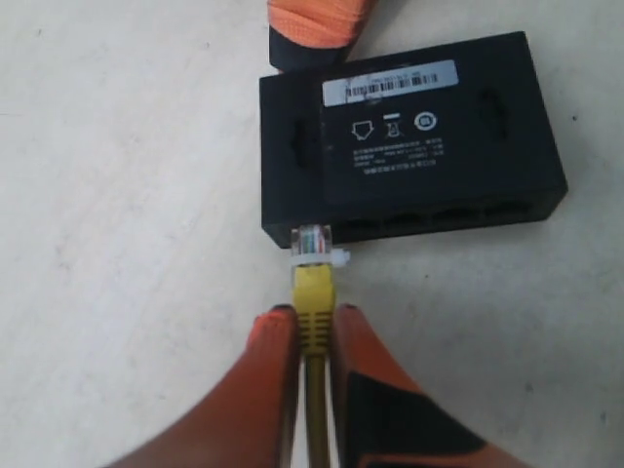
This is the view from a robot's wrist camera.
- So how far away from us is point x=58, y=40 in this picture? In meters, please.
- I'd say 0.214 meters.
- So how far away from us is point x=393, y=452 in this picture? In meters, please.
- I'd say 0.061 meters.
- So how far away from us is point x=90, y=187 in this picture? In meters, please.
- I'd say 0.182 meters.
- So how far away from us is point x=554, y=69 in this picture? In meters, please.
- I'd say 0.163 meters.
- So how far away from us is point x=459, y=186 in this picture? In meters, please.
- I'd say 0.127 meters.
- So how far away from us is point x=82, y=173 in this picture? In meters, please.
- I'd say 0.185 meters.
